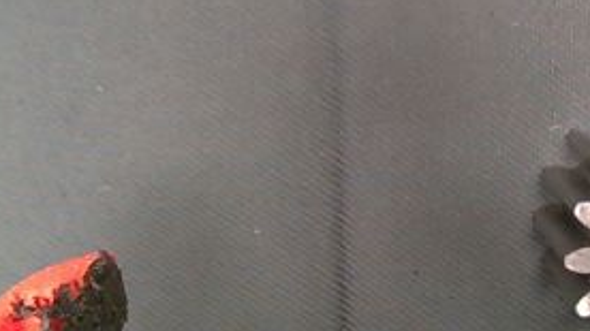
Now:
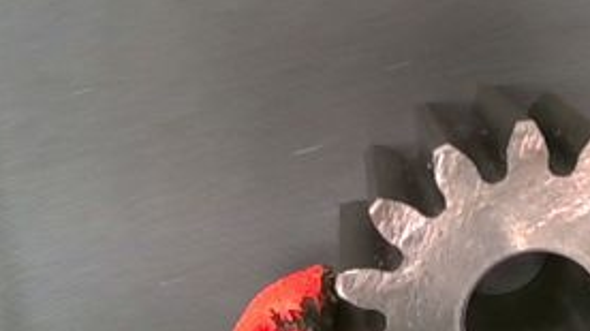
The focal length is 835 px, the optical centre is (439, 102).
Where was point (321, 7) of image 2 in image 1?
[576, 30]
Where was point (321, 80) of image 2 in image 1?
[570, 80]
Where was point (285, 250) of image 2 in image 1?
[530, 196]
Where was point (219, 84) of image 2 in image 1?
[501, 77]
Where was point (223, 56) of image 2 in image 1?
[507, 58]
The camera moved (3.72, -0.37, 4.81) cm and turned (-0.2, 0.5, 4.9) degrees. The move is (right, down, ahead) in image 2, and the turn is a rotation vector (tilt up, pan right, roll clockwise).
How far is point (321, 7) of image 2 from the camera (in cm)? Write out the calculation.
Match in image 1: (576, 30)
Lens distortion: small
Corrected for the turn = (576, 30) rotated by (0.2, -0.5, -4.9) degrees = (562, 16)
Disparity in x = 562 − 321 = 241 px
Pixels from centre = 562 − 439 = 123 px
Depth = (focal length × move right − pixels from centre × move ahead) / disparity = (835 × 3.72 − 123 × 4.81) / 241 = (3106.2 − 591.63) / 241 = 2514.57 / 241 = 10.4 cm
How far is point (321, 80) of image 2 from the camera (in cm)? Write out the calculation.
Match in image 1: (570, 80)
Lens distortion: small
Corrected for the turn = (570, 80) rotated by (0.2, -0.5, -4.9) degrees = (560, 66)
Disparity in x = 560 − 321 = 239 px
Pixels from centre = 560 − 439 = 121 px
Depth = (focal length × move right − pixels from centre × move ahead) / disparity = (835 × 3.72 − 121 × 4.81) / 239 = (3106.2 − 582.01) / 239 = 2524.19 / 239 = 10.6 cm
